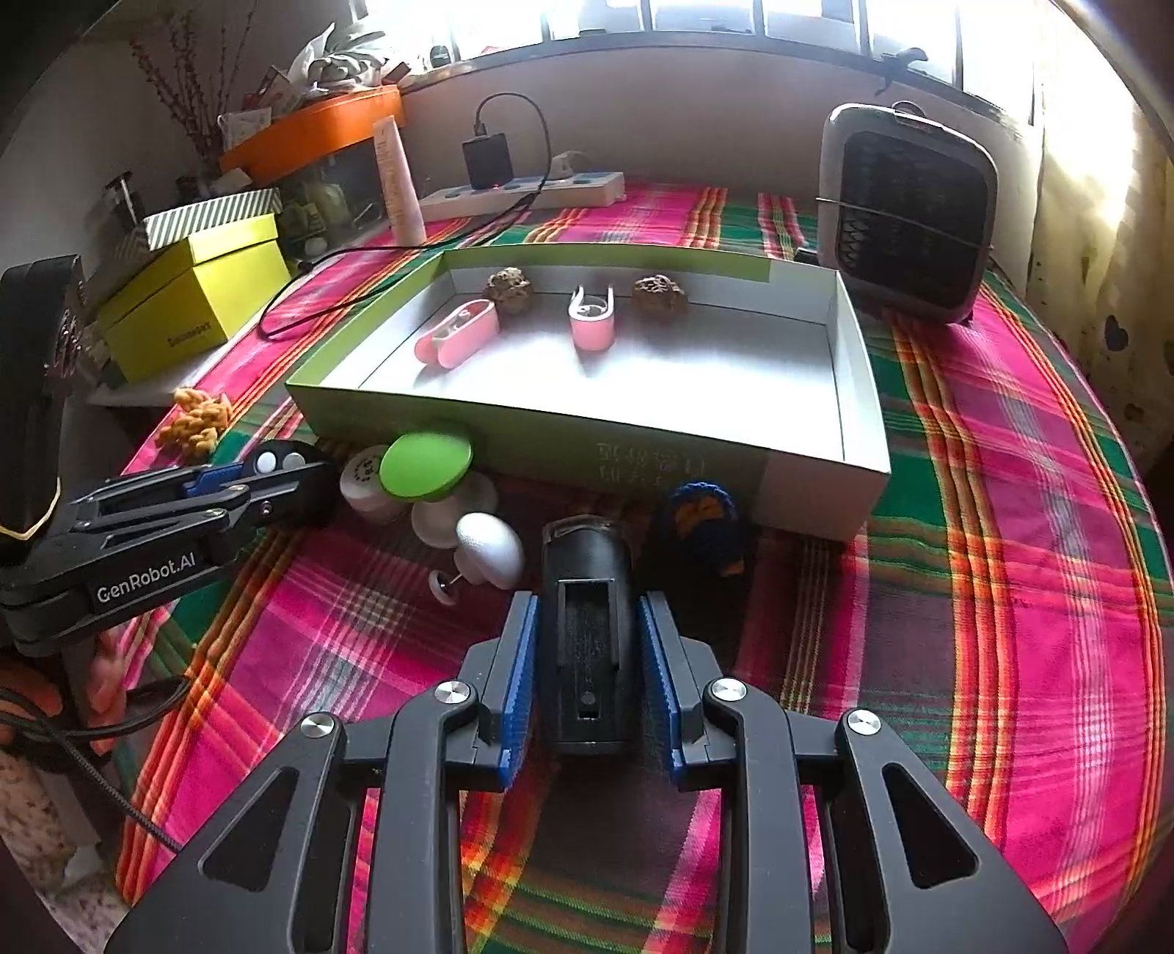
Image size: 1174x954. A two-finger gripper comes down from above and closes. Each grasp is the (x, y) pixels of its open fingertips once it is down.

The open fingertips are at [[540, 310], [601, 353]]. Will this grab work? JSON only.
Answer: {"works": false, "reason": "slips"}

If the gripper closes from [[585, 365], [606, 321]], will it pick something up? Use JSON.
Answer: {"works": false, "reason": "finger_hits_object"}

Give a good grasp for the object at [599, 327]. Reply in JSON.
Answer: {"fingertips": [[561, 307], [630, 349]]}

